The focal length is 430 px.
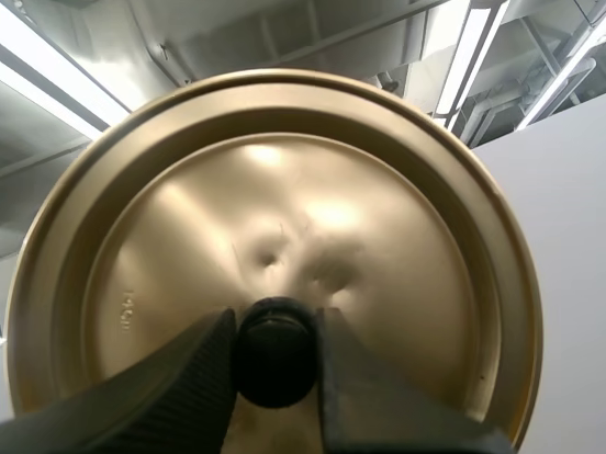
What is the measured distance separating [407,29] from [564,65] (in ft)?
6.966

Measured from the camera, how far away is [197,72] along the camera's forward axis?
2.228 m

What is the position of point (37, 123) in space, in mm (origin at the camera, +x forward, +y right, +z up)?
(2114, -1289, 506)

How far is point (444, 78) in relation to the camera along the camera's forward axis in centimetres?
302.2

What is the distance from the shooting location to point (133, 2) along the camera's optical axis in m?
1.865

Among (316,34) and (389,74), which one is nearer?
(316,34)

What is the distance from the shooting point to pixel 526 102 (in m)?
4.355

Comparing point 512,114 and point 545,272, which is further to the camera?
point 512,114

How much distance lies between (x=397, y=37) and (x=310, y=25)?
20.99 inches

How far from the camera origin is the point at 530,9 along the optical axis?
2.461 meters

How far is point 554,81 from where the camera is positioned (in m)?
3.680

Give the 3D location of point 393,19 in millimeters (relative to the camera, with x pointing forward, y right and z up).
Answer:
(2167, 471, 1082)

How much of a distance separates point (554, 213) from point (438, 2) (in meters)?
2.056

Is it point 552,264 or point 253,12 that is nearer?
point 552,264

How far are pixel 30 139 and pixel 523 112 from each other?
448.4 centimetres

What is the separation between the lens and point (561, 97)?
4.172 m

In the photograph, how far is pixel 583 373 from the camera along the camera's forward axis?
41.7 cm

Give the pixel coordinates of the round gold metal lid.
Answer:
(282, 207)
